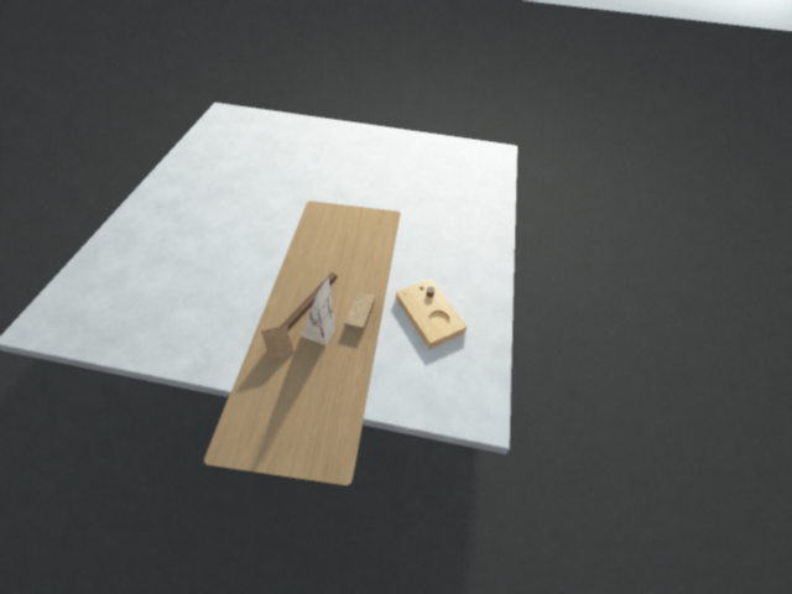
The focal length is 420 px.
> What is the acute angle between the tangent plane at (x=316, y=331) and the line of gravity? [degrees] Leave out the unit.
0
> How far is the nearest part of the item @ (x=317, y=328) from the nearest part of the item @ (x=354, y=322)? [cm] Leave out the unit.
2
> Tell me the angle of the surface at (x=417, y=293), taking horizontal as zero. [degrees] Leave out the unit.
2
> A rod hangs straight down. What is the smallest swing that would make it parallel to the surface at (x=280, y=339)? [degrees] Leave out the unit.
22
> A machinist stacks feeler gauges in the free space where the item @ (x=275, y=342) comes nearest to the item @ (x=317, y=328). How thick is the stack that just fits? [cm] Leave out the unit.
2
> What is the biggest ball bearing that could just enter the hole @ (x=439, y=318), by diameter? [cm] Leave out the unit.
4
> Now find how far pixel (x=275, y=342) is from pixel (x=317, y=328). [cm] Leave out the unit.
8
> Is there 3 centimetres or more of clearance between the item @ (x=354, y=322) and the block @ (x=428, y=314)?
Yes
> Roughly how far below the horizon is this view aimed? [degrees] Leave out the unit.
52
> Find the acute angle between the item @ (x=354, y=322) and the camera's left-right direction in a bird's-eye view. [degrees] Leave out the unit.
75
